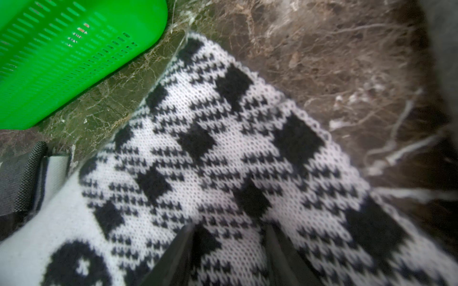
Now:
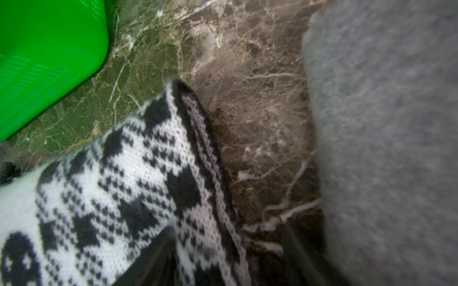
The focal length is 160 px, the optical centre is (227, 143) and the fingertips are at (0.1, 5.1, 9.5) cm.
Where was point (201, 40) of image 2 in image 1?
[274, 6]
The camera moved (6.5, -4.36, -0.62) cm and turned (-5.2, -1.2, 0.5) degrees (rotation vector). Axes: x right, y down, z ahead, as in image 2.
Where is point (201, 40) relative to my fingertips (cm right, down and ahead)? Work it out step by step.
Match in image 1: (274, 6)
Lens distortion: small
Corrected for the turn = (274, 6) rotated by (5.2, 1.2, -0.5) degrees = (281, -23)
Parallax in x = 281 - 201 = 80 px
Pixels from centre = 281 - 227 = 54 px
Depth = (focal length * move right - pixels from centre * move ahead) / parallax = (160 * 6.5 - 54 * (-0.62)) / 80 = (1040 - (-33.48)) / 80 = 1073.48 / 80 = 13.4 cm
Right of the camera: about -2.1 cm
Down from the camera: about -8.1 cm
From the fingertips = (right, down, depth) - fingertips = (-2.1, -8.1, 13.4) - (0.1, 5.1, 9.5) = (-2.2, -13.2, 3.9) cm
Would closing now pinch that exact spot? no
